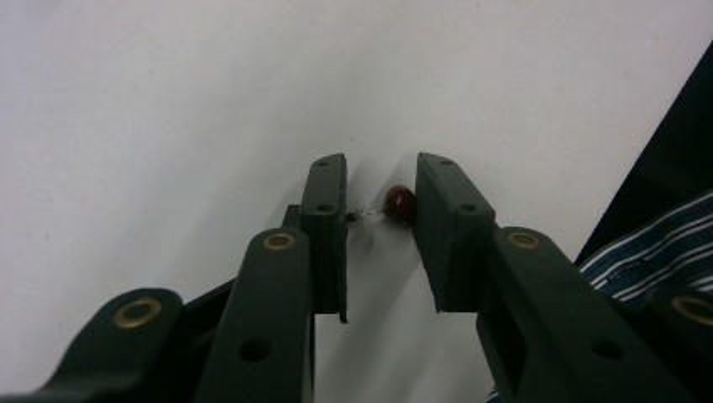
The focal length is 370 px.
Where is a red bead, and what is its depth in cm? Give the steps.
Position in the image: (399, 200)
Edge pixels: (399, 185), (399, 222)
Size in the image = 222 - 185 = 37 px
Actual size: about 1.1 cm
Depth = focal length * actual size / size in the image = 370 * 1.1 / 37 = 11.0 cm
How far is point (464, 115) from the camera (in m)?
0.113
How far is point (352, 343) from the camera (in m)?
0.106
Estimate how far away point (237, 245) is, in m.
0.110
